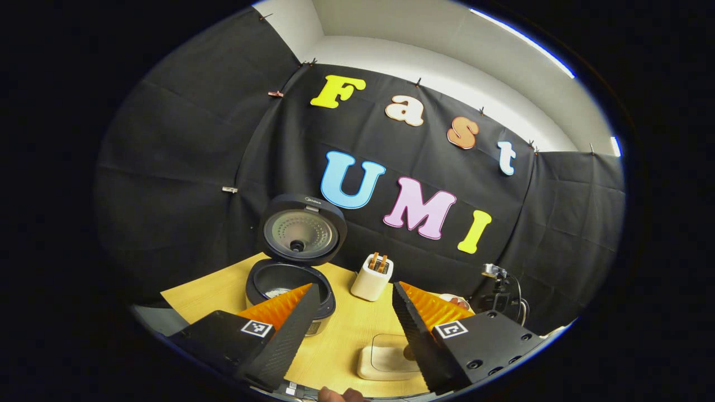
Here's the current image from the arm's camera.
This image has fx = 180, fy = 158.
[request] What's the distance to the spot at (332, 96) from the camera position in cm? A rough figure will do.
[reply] Approx. 97 centimeters
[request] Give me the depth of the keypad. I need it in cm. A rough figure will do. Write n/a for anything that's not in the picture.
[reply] n/a
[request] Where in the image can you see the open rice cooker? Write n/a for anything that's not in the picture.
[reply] (290, 285)
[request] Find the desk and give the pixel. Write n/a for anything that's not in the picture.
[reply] (346, 340)
